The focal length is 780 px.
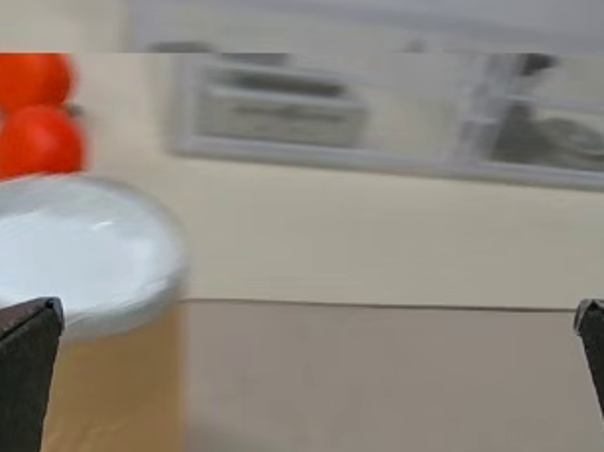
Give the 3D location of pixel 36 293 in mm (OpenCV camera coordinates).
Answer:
(-51, 13, 148)

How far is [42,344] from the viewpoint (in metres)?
0.092

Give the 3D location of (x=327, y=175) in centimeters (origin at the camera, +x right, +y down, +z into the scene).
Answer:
(1.3, -2.5, 39.9)

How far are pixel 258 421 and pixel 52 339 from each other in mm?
155

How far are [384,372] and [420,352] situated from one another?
21 mm

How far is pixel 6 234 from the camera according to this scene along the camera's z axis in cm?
16.0

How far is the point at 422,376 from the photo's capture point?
27.6 centimetres

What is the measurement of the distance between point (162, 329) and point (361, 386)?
121 millimetres

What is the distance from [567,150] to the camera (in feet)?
1.428

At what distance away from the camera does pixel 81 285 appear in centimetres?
15.2

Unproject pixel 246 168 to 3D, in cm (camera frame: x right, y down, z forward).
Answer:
(-2.7, -2.8, 38.7)

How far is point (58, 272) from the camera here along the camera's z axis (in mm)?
154

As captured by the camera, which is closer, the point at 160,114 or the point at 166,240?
the point at 166,240

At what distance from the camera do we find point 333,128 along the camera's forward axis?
397mm

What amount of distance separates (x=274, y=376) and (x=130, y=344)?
0.113m

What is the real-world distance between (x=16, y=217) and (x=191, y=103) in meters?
0.214

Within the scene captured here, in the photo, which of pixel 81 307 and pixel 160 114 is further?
pixel 160 114

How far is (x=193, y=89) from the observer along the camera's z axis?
36.8 cm

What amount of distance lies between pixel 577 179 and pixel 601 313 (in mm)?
364

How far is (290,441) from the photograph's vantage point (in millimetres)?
238
